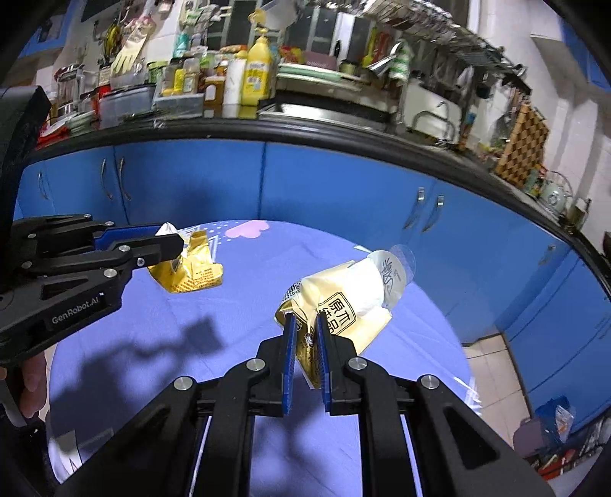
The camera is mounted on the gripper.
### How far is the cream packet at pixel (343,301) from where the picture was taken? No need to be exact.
13cm.

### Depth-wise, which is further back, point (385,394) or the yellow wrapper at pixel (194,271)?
The yellow wrapper at pixel (194,271).

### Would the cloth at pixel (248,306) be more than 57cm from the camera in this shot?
Nope.

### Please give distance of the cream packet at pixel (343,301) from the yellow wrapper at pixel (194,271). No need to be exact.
10cm.

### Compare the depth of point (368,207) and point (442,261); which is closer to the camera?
Point (368,207).

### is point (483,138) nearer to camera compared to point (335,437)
Nope.

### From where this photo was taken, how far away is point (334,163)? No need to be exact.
43cm.

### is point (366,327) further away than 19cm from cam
Nope.

